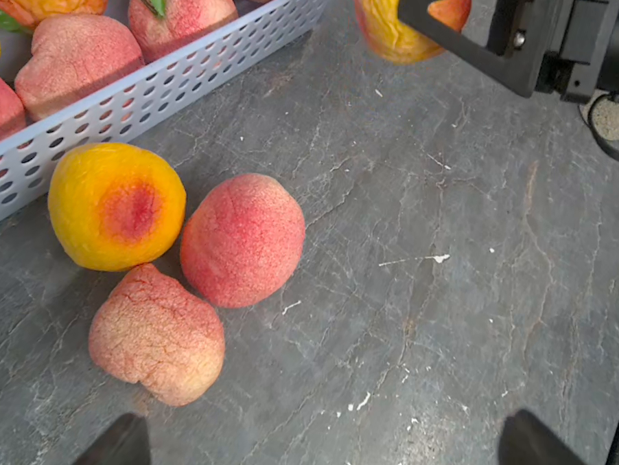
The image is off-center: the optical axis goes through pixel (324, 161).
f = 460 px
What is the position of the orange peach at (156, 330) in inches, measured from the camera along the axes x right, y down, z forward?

-3.2, 2.8, 8.7

